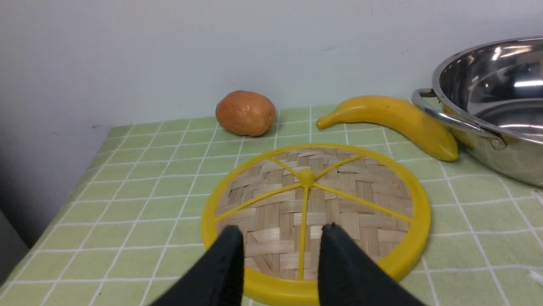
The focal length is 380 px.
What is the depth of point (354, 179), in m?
0.382
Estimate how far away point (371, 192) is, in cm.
36.6
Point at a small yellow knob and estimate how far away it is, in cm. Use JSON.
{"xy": [306, 173], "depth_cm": 37.5}
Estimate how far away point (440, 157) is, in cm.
42.7
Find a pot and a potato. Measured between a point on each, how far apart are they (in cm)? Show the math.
Pot: at (487, 80), depth ≈ 50.5 cm
Potato: at (246, 109), depth ≈ 51.2 cm
Offset in the image plane ≈ 31.9 cm
Depth offset = 51.2 - 50.5 = 0.7 cm
Straight-line distance = sqrt(offset in the image plane^2 + depth offset^2) = sqrt(31.9^2 + 0.7^2) = 31.9 cm
